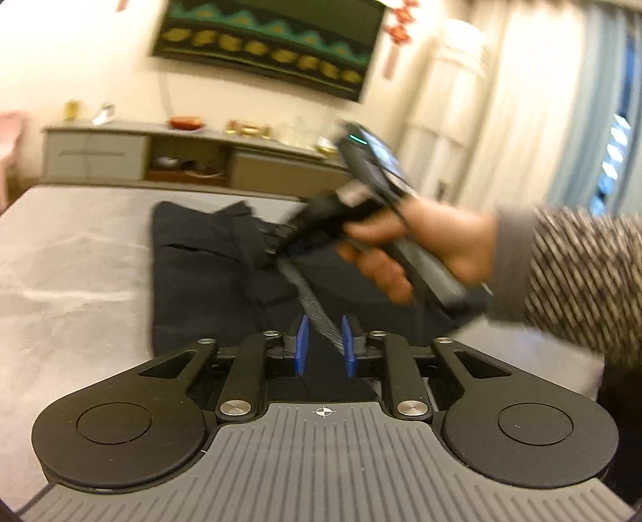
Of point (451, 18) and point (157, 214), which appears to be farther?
point (451, 18)

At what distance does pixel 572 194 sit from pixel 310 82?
2014 mm

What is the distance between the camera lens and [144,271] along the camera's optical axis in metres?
0.28

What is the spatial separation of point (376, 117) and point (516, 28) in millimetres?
1485

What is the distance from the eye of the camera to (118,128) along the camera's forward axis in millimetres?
1120

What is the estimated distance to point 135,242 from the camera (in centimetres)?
32.6

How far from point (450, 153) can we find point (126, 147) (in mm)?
2158

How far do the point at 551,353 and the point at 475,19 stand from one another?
2886 mm

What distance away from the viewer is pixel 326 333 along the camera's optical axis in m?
0.29

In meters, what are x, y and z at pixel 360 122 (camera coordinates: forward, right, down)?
(2.128, 0.237, -0.974)

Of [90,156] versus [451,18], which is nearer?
[90,156]

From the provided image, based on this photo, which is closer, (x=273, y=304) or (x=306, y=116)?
(x=273, y=304)

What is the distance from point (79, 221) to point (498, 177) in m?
2.37

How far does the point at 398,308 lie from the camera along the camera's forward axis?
363 mm

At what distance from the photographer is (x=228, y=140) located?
1.47m

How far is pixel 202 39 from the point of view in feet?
4.10

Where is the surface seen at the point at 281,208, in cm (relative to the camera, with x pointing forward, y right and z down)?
(60.9, -9.9, -8.7)

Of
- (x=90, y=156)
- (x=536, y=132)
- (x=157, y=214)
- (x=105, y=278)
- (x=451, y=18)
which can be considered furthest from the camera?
(x=451, y=18)

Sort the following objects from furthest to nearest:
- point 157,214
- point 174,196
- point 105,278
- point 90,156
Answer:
point 90,156, point 174,196, point 157,214, point 105,278

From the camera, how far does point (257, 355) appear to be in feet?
0.28

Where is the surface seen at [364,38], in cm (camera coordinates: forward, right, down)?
(166.8, 24.4, -145.3)

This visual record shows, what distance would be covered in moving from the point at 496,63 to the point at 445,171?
107.4 cm

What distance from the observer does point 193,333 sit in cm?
23.1
